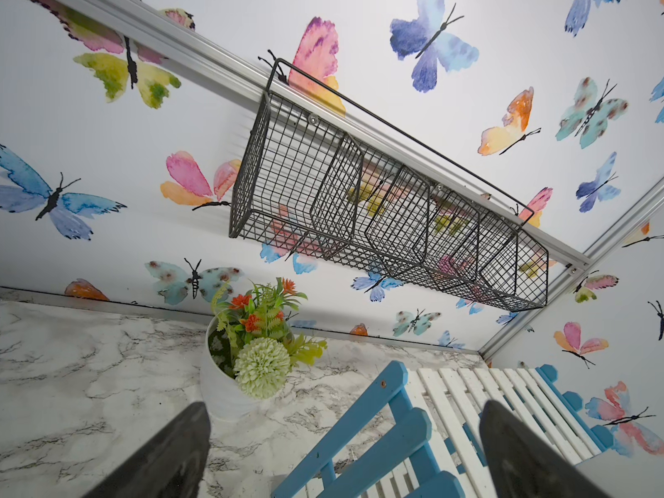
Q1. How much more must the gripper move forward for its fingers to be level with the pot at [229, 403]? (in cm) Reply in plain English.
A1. The forward distance from the fingertips along the tool axis to the pot is 18.5 cm.

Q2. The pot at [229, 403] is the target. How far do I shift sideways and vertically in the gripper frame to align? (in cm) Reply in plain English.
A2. In the gripper's frame, pointing the fingers straight at the pot at [229, 403] calls for a shift of 14.7 cm left and 24.7 cm down.

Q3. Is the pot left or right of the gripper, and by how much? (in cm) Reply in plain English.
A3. In the left-right direction, the pot is displaced from the claw by 14.7 cm left.

